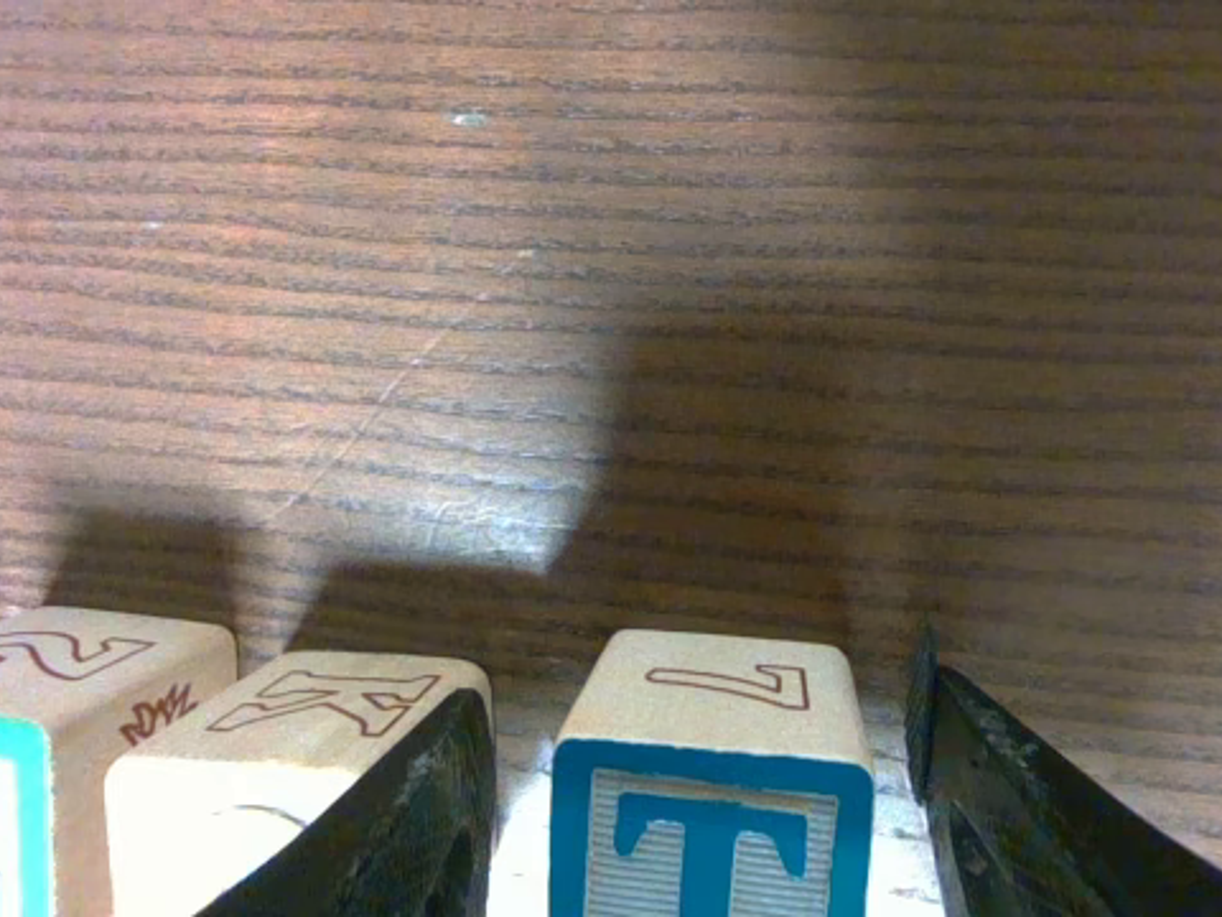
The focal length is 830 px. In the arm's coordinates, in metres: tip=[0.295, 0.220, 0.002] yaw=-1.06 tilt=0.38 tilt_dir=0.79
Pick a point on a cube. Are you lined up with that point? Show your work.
Cube: at (714, 785)
Spot straight below the gripper: (685, 758)
Gap right in the image ≈ 0.005 m
Gap up in the image ≈ 0.007 m (measured parallel to the ground, though from here the point appears below the landing spot)
Image right, in the arm's axes = (cos(yaw), sin(yaw)) = (cos(-1.06), sin(-1.06)) = (0.489, -0.872)
Image up, in the arm's axes = (-sin(yaw), cos(yaw)) = (0.872, 0.489)
Move = gap right * image right + gap up * image up = 0.005 * (0.489, -0.872) + 0.007 * (0.872, 0.489) = (0.009, -0.001) m
Target = tip + move = (0.295, 0.220) + (0.009, -0.001) = (0.304, 0.219) m
Distance to move = sqrt(0.009^2 + (-0.001)^2) = 0.009 m
Lined up (within 0.02 m)? 0.009 < 0.02, so yes
